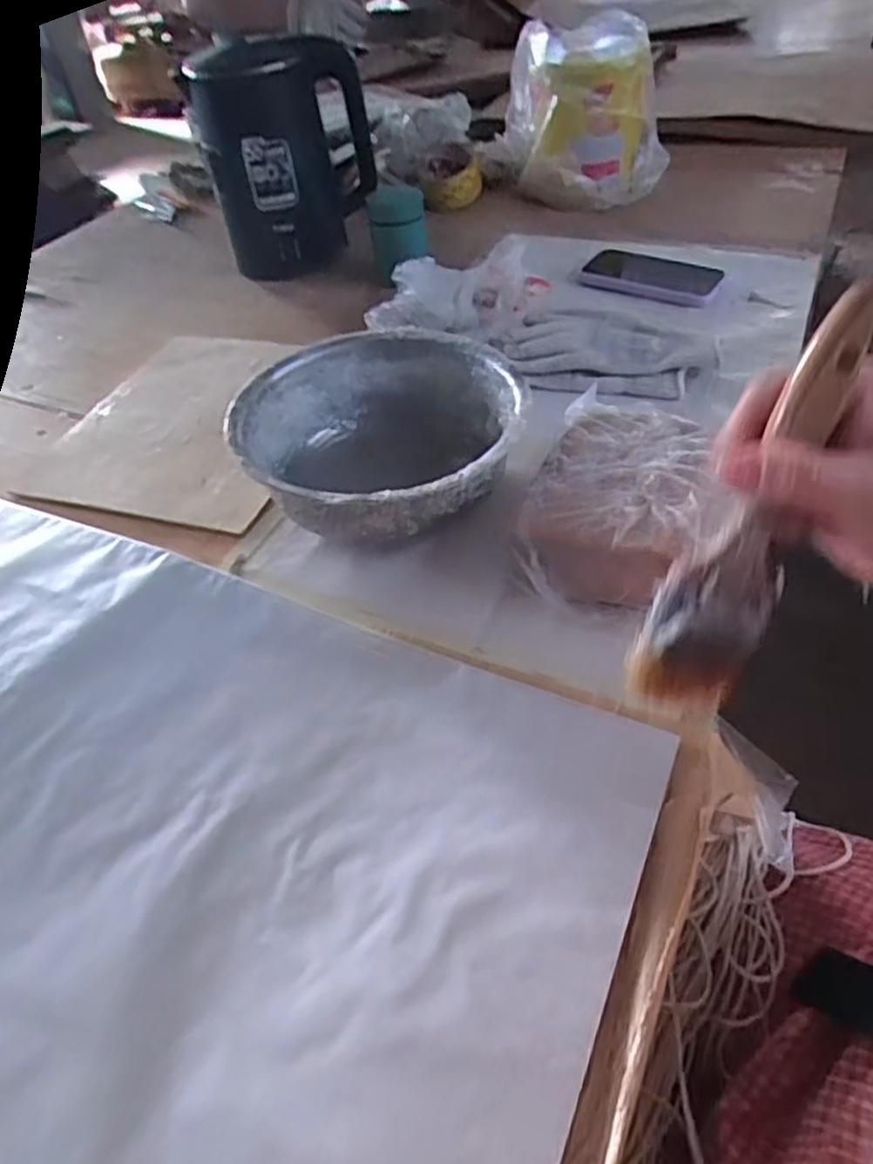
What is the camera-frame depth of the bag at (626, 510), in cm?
47.6
